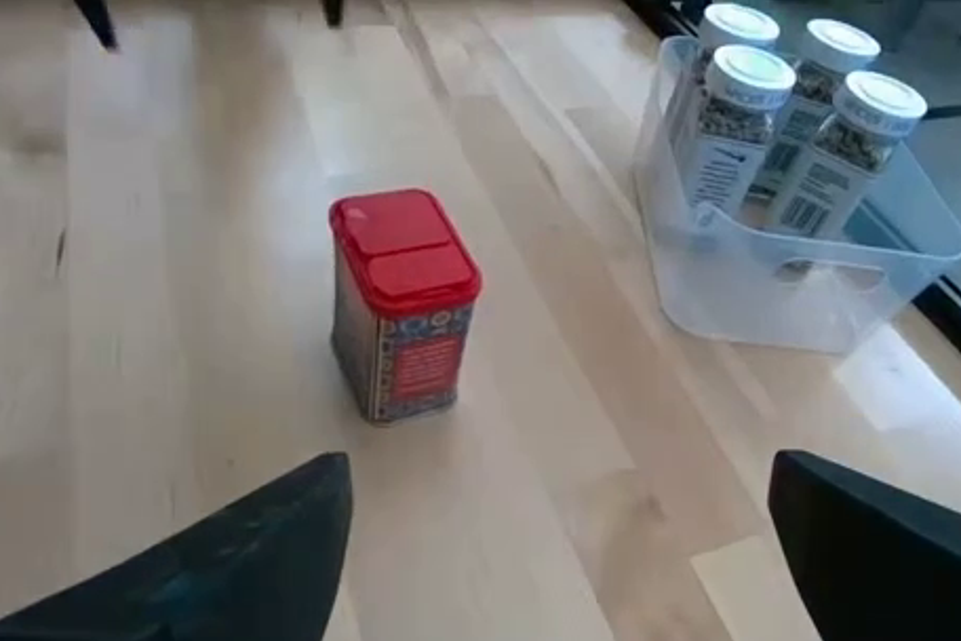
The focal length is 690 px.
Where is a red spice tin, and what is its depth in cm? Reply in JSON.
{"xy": [401, 306], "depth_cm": 25.7}
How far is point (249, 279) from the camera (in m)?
0.355
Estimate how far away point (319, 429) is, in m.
0.306
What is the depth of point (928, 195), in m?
0.381
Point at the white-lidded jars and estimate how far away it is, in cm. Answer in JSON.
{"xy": [780, 102], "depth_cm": 35.9}
